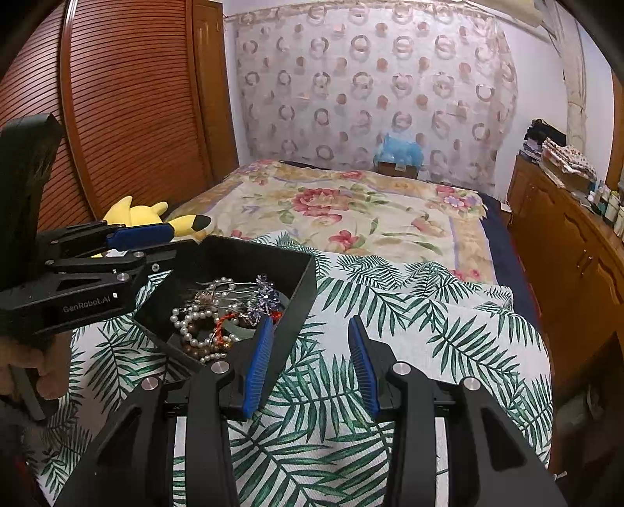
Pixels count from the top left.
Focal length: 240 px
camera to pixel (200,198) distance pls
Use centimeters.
Roughly 102.0 centimeters from the viewpoint.
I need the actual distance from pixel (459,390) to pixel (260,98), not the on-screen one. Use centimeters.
My estimate is 228.6 centimeters.
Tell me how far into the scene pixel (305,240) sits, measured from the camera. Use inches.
Roughly 31.9 inches from the viewpoint.
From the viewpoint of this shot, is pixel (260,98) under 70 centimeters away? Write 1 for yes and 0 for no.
0
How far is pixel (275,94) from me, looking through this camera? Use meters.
1.662 meters, roughly.
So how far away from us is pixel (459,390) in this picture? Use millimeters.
Around 62 millimeters.
